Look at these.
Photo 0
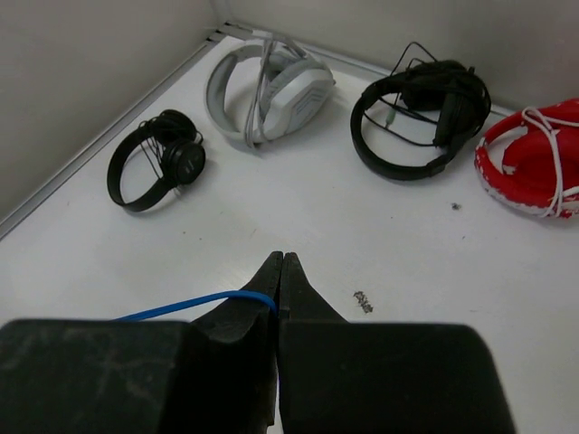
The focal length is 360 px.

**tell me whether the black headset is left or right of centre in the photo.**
right

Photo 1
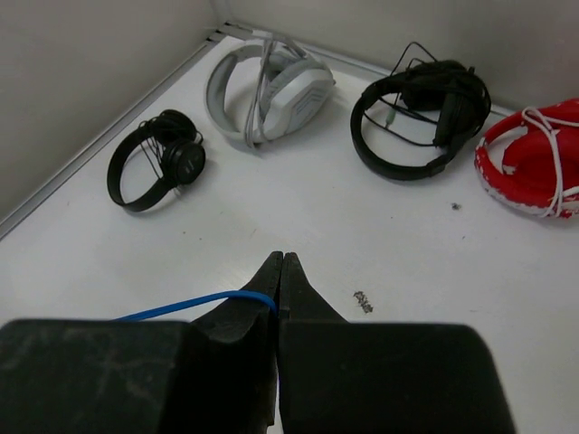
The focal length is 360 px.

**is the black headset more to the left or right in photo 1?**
right

